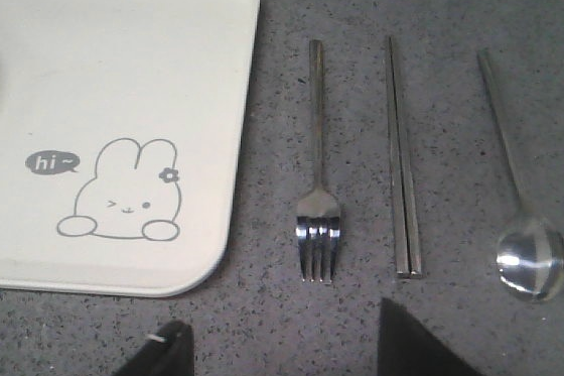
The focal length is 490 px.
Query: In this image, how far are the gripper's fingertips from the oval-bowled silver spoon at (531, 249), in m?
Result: 0.204 m
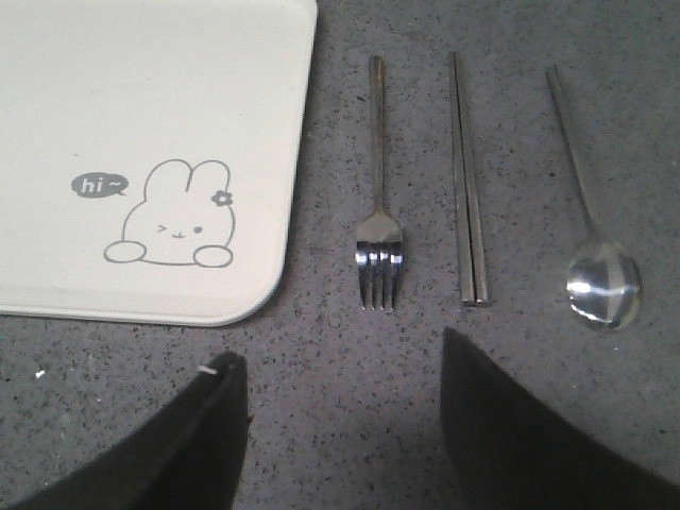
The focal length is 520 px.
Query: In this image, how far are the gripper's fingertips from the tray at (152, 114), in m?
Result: 0.269 m
